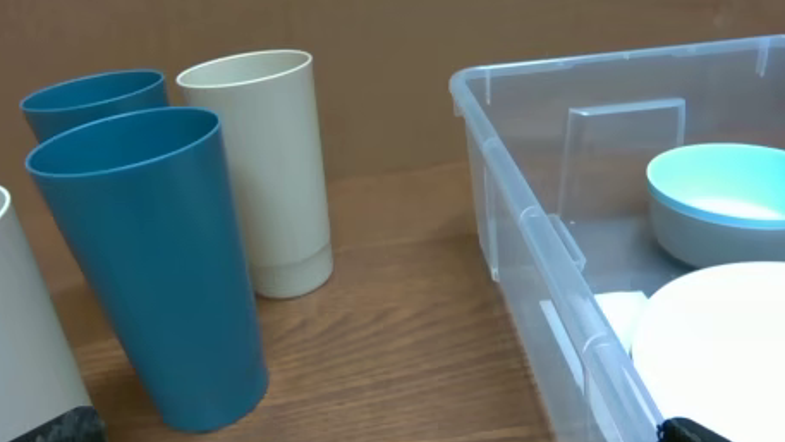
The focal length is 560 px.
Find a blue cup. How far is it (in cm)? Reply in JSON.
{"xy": [129, 174], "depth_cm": 23.1}
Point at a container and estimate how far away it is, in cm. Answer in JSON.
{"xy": [576, 117], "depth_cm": 43.4}
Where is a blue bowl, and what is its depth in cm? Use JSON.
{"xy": [748, 200], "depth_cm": 41.7}
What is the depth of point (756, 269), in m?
0.324
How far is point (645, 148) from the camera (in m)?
0.448
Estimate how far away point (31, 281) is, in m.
0.217
